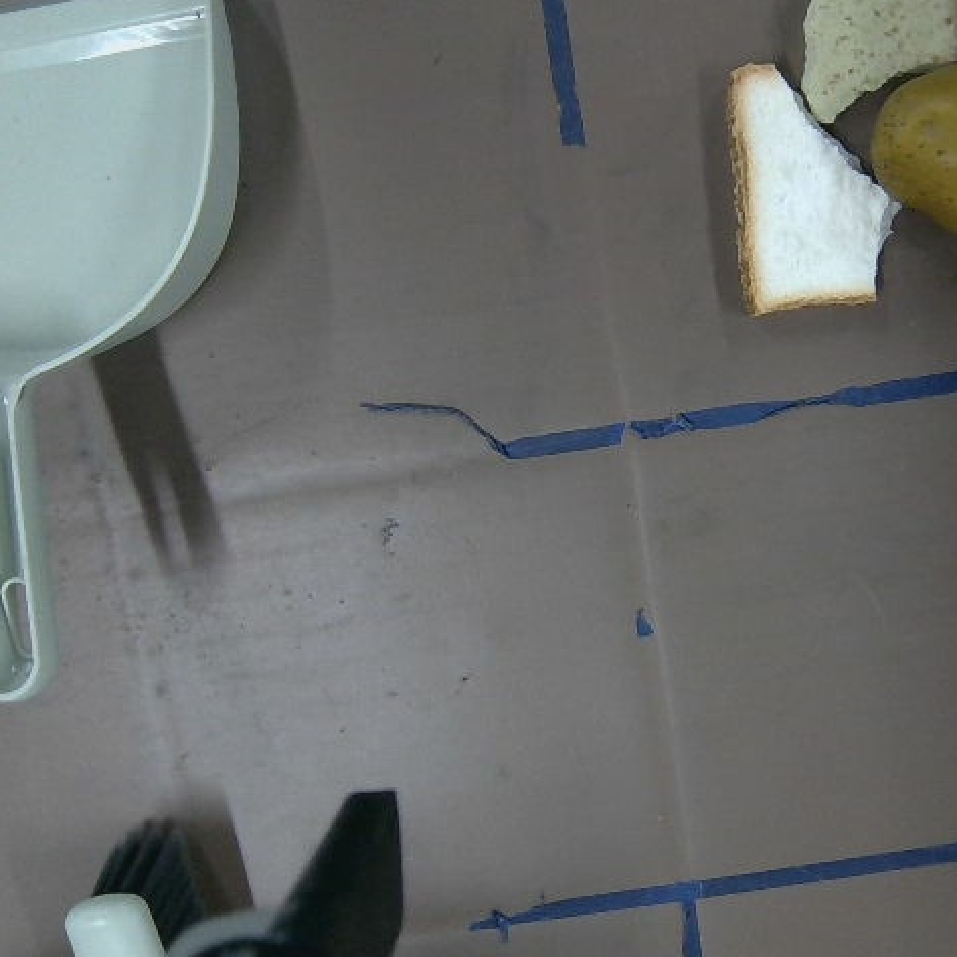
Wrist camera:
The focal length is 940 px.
Quick one: in the image, is the white bread slice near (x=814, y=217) right of the white dustpan or left of it?
A: left B: right
B
As pictured, are the gripper fingers to the right or the left of the handle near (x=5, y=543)?
A: left B: right
B
What vertical direction in the picture is the white bread slice from the handle, up or down?
A: up B: down
A
Is the handle down or up from the white dustpan as it appears in the image?
A: down B: up
A
